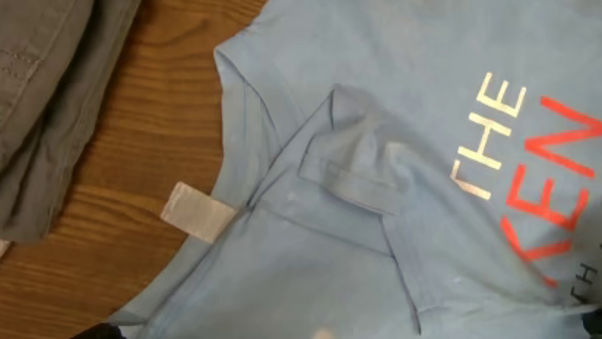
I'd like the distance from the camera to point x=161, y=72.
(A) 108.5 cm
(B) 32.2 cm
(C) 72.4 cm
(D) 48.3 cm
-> (B) 32.2 cm
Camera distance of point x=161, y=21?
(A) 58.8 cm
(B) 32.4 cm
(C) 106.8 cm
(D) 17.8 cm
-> (B) 32.4 cm
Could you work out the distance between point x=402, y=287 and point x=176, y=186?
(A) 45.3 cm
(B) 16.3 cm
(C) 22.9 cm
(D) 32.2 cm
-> (B) 16.3 cm
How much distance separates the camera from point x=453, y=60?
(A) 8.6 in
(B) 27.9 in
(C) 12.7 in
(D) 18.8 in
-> (C) 12.7 in
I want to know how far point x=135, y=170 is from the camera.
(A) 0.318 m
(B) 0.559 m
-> (A) 0.318 m
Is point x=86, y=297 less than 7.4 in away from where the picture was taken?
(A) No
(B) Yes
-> (A) No
